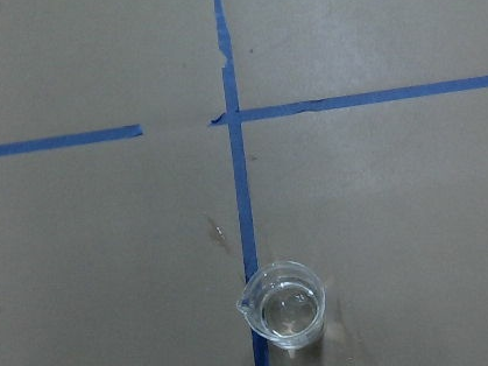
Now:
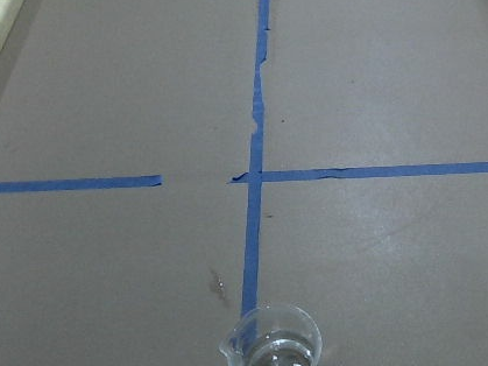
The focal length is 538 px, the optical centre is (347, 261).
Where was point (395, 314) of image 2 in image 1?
[381, 244]
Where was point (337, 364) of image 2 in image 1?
[335, 295]
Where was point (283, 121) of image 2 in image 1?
[252, 51]
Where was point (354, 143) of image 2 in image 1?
[326, 70]
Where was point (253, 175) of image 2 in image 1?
[231, 115]
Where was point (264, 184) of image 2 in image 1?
[244, 124]
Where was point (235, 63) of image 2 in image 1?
out of view
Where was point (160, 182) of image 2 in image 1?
[140, 132]
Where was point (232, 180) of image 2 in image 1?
[211, 122]
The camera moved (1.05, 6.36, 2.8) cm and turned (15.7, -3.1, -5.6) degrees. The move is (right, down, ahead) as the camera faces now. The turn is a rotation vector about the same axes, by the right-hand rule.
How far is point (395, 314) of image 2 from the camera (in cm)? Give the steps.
Match in image 1: (381, 244)
Lens distortion: small
Corrected for the turn = (381, 244) rotated by (-15.7, 3.1, 5.6) degrees = (406, 399)
Disparity in y = 399 - 314 = 85 px
Pixels from centre = 399 - 261 = 138 px
Depth = (focal length * move down - pixels from centre * move ahead) / disparity = (538 * 6.36 - 138 * 2.8) / 85 = (3421.68 - 386.4) / 85 = 3035.28 / 85 = 35.7 cm
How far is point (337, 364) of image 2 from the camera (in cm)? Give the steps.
Match in image 1: (335, 295)
Lens distortion: small
Corrected for the turn = (335, 295) rotated by (-15.7, 3.1, 5.6) degrees = (353, 449)
Disparity in y = 449 - 364 = 85 px
Pixels from centre = 449 - 261 = 188 px
Depth = (focal length * move down - pixels from centre * move ahead) / disparity = (538 * 6.36 - 188 * 2.8) / 85 = (3421.68 - 526.4) / 85 = 2895.28 / 85 = 34.1 cm
